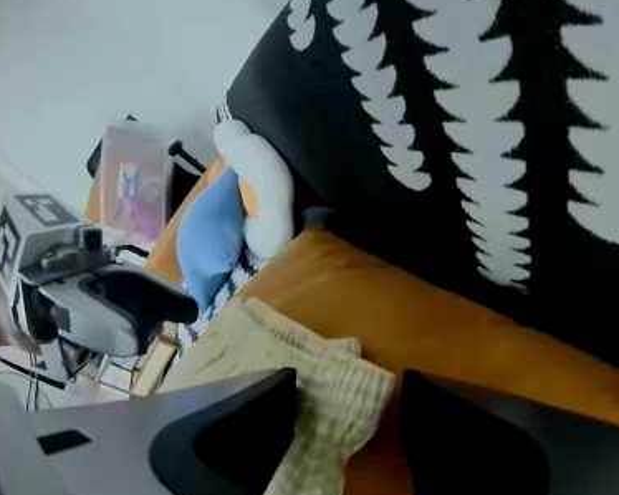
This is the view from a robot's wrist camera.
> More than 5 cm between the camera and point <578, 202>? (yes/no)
yes
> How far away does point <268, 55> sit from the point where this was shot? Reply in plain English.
Close to 24.4 cm.
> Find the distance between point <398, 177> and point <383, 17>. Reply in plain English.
Roughly 11.7 cm.
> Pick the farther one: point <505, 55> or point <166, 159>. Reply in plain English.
Point <166, 159>.
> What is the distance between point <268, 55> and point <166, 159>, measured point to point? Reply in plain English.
Around 107.2 cm, point to point.
